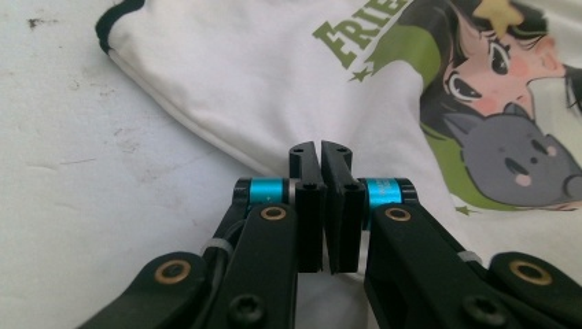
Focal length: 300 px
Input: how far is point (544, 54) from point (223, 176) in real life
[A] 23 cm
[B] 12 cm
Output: [A] 23 cm
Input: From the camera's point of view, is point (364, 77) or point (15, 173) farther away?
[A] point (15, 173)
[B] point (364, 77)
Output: [B] point (364, 77)
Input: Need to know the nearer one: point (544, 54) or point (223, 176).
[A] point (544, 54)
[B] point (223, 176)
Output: [B] point (223, 176)
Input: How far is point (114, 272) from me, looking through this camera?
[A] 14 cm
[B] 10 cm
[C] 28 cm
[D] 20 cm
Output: [B] 10 cm
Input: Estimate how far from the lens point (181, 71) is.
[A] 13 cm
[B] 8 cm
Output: [A] 13 cm
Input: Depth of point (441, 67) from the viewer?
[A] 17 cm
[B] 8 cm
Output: [A] 17 cm
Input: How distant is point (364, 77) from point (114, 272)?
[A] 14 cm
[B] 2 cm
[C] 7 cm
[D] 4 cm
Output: [A] 14 cm
